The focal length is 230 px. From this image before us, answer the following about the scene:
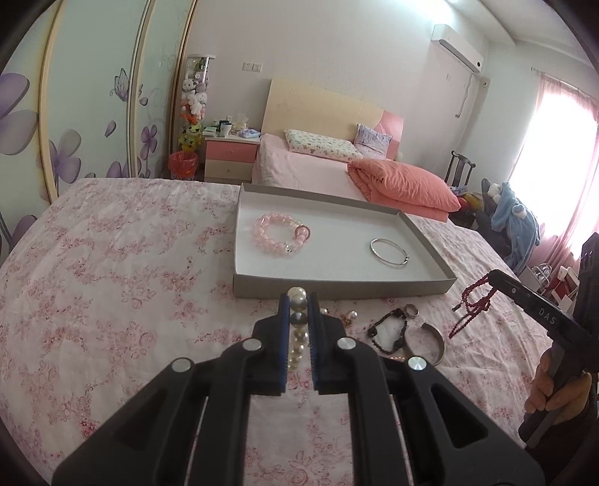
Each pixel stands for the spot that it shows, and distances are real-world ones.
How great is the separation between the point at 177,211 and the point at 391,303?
1.110 ft

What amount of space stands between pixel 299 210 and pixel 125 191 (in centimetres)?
33.3

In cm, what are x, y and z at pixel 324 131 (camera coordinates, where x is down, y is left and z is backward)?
(-112.0, -26.0, -207.6)

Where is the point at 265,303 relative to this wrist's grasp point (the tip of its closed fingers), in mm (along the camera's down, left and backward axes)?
(28, 35, -105)

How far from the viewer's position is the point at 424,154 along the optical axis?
8.204 ft

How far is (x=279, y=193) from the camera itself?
0.390 meters

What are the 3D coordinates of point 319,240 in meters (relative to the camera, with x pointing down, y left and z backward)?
(-0.006, -0.031, -0.347)

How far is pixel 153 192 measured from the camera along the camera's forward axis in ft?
1.152

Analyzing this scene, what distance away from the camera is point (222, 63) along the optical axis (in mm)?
1529

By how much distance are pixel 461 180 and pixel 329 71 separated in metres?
2.033

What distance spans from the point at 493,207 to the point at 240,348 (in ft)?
7.774

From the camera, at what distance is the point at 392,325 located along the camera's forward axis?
0.814 ft

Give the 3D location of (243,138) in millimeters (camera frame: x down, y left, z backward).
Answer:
(-884, 458, -1753)

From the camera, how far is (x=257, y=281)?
0.718ft

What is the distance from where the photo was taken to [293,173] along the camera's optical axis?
138.3 cm

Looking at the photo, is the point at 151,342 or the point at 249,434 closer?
the point at 249,434

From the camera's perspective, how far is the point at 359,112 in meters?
2.013

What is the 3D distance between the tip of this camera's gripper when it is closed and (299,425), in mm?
111

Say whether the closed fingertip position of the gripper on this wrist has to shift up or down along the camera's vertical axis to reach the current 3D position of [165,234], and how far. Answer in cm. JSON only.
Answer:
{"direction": "up", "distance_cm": 4.7}

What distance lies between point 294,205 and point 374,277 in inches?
7.43

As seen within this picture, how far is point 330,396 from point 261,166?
1.546m

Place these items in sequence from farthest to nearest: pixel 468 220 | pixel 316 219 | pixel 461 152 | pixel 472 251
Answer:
pixel 461 152 > pixel 468 220 > pixel 472 251 > pixel 316 219

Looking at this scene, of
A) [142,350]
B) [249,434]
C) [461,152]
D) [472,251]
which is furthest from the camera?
[461,152]

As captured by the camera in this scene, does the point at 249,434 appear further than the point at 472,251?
No

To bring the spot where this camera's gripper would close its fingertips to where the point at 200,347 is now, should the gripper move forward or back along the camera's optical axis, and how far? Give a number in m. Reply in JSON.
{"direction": "forward", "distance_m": 0.045}

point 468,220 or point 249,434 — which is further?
point 468,220

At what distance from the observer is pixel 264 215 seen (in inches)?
13.45
